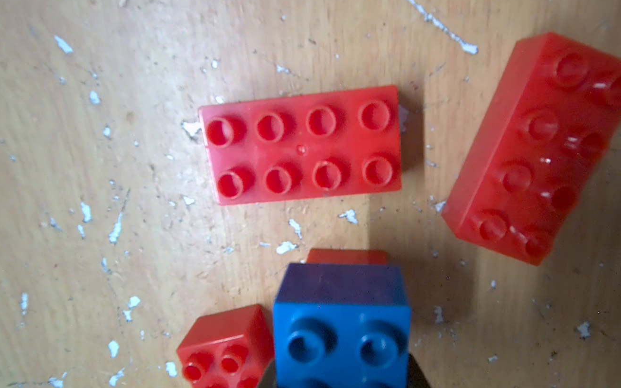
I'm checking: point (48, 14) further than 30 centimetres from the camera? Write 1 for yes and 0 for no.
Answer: 0
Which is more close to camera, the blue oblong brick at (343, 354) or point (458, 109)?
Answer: The blue oblong brick at (343, 354)
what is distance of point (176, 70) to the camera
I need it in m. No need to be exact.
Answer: 0.12 metres
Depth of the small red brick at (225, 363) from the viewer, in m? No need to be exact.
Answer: 0.13 metres
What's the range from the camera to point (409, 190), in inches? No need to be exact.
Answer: 5 inches
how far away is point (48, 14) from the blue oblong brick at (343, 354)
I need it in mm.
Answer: 147 millimetres
